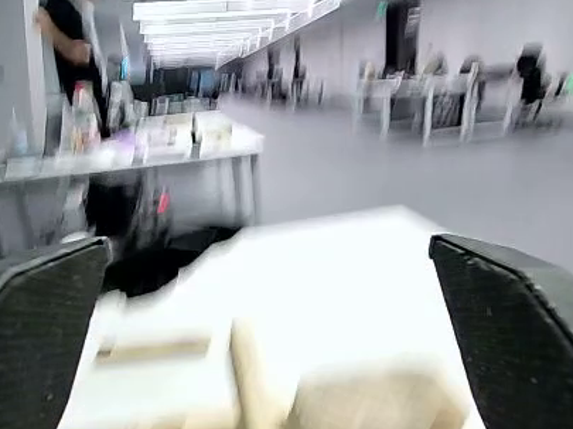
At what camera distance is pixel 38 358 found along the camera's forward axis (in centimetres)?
7.1

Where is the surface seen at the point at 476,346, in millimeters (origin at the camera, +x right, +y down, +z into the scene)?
(36, 25, 83)

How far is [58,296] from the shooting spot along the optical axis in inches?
3.02

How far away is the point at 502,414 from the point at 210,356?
0.46 m

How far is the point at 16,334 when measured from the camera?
6.5 centimetres

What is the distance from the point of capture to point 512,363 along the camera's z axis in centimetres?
7.1

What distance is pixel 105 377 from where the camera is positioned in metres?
0.47

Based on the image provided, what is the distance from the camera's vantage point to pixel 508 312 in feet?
0.24

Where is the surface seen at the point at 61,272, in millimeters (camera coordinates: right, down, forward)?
(-42, 11, 78)

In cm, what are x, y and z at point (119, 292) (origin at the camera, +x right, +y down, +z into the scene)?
(-12.8, 6.0, 32.0)

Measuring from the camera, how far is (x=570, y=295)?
6.7cm

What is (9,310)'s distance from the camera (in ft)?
0.21

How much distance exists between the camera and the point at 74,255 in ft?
0.27

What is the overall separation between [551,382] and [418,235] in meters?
0.78
